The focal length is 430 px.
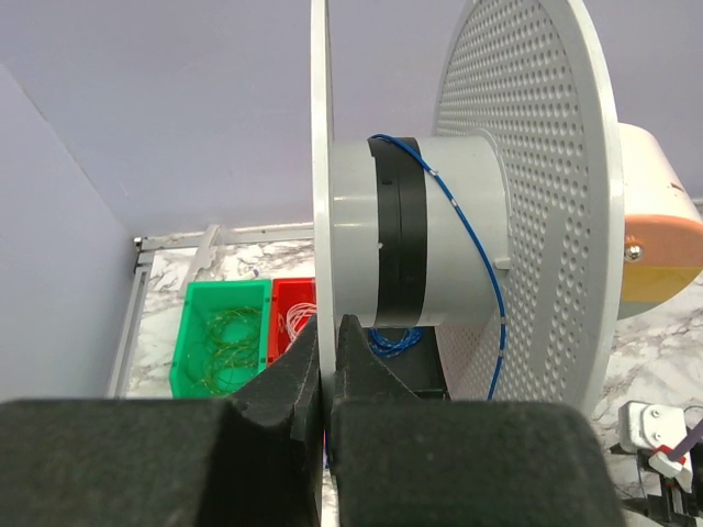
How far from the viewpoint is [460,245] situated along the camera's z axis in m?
0.149

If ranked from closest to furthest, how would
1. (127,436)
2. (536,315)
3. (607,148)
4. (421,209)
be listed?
(127,436) < (607,148) < (536,315) < (421,209)

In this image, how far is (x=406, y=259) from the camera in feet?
0.496

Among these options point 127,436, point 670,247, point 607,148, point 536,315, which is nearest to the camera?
point 127,436

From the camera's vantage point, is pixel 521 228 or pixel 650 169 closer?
pixel 521 228

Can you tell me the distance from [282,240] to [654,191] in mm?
542

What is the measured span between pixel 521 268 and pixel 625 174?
0.452 meters

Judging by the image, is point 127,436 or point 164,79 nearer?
point 127,436

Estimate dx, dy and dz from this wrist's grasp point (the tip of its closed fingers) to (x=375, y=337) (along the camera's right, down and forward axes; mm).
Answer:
(36, 83, 489)

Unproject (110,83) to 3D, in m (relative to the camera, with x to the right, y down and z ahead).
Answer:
(-0.308, -0.233, 0.536)

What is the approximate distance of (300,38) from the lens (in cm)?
51.1

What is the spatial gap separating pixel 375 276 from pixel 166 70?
512 millimetres

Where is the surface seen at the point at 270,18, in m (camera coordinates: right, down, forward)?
(-0.097, -0.287, 0.489)

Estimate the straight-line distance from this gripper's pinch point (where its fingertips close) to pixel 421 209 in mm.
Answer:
50

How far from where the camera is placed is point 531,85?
12.6cm

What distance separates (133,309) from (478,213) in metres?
0.689

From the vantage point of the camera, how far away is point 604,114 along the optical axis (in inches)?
3.78

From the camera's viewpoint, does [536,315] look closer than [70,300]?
Yes

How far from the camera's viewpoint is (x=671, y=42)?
554 millimetres

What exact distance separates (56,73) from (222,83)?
19.6 cm

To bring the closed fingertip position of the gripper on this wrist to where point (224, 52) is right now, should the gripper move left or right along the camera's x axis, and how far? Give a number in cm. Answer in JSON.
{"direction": "left", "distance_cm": 15.1}

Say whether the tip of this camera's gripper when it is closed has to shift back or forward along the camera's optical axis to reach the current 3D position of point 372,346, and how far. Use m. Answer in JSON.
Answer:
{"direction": "forward", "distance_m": 0.489}

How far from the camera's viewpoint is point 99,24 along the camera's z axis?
0.479 meters

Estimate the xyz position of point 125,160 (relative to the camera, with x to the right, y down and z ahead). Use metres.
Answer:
(-0.342, -0.161, 0.637)

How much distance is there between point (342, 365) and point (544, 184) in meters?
0.075

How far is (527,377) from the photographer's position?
13.3 centimetres

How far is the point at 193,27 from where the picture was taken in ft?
1.609
